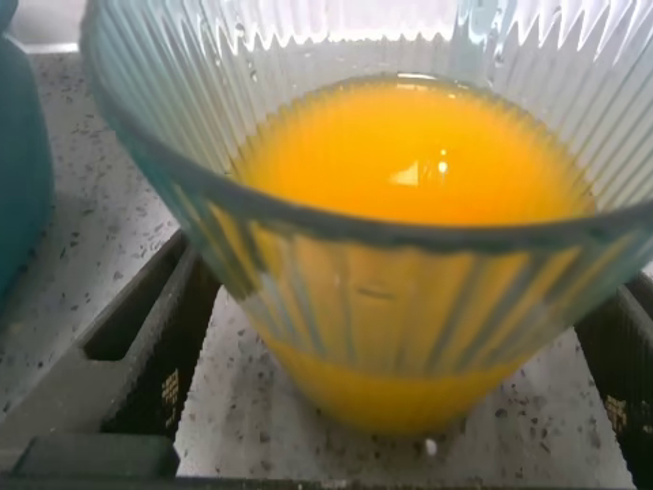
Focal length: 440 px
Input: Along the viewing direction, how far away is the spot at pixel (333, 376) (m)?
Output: I'd say 0.076 meters.
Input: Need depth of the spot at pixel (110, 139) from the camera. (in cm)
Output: It's about 20.2 centimeters away.
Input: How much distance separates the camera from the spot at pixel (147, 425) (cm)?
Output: 7.9 centimeters.
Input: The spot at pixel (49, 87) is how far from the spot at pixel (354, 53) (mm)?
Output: Somewhere around 182 millimeters.
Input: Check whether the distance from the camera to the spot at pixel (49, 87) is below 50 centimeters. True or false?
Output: True.
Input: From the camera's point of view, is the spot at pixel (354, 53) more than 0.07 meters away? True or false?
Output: True.
